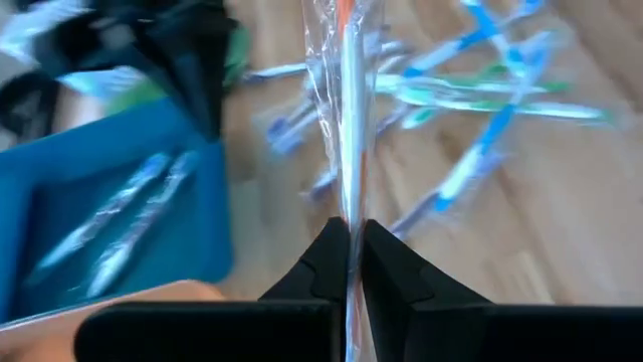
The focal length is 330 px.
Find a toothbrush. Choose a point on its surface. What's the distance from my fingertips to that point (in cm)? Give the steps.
Where the fingertips would meet: at (353, 241), depth ~ 11.0 cm
Toothbrush: at (115, 256), depth ~ 32.5 cm
Forward = object depth - fingertip depth = 32.5 - 11.0 = 21.5 cm
Right of the fingertips ~ -22.1 cm
Down from the fingertips ~ 5.4 cm
Distance = sqrt(forward**2 + right**2 + down**2) = sqrt(21.5**2 + (-22.1)**2 + 5.4**2) = 31.3 cm
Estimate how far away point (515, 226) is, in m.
0.271
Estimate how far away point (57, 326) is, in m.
0.275
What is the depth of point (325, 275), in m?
0.068
